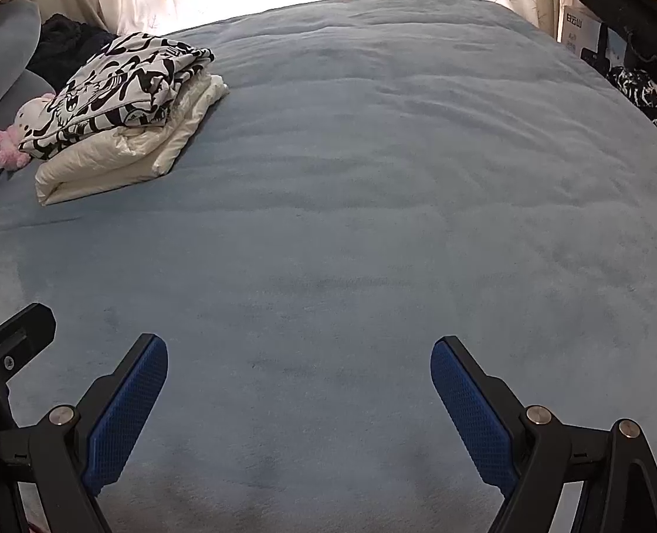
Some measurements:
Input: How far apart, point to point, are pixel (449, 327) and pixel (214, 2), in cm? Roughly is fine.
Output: About 168 cm, straight-line.
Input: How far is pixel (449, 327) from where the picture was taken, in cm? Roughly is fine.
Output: Roughly 47 cm from the viewpoint.
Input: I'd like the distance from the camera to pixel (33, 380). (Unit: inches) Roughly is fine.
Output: Approximately 18 in.
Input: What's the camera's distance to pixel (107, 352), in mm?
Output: Roughly 494 mm from the viewpoint.
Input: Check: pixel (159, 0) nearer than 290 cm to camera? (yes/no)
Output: Yes.
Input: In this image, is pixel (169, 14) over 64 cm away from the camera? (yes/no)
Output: Yes.
